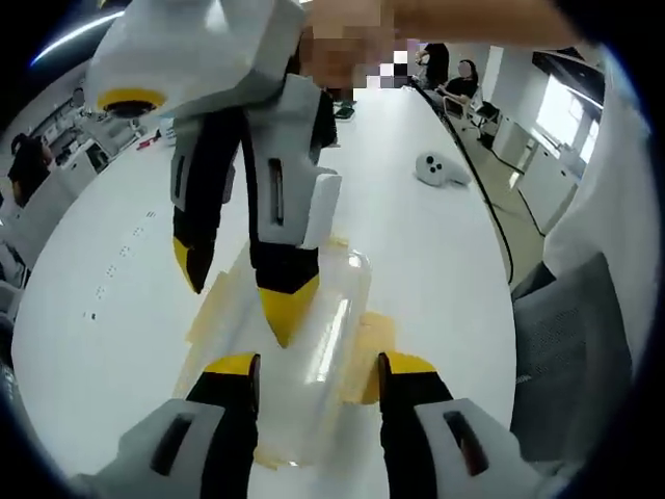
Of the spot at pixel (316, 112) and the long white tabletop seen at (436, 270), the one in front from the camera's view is the spot at pixel (316, 112).
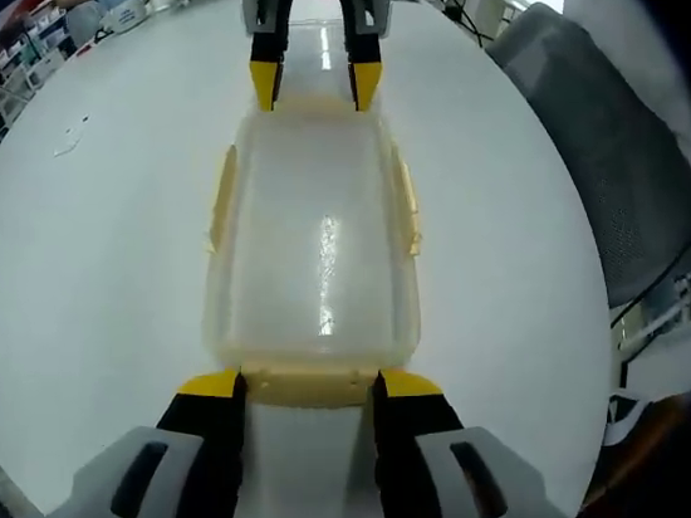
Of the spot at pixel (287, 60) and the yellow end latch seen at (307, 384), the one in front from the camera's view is the yellow end latch seen at (307, 384).
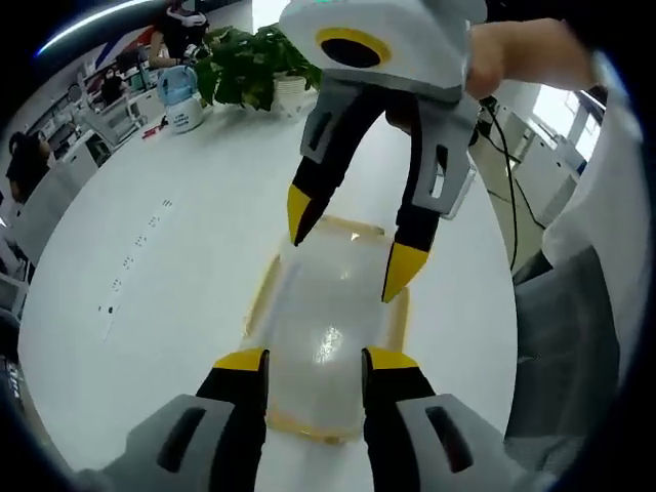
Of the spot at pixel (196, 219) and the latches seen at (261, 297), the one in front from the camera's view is the latches seen at (261, 297).
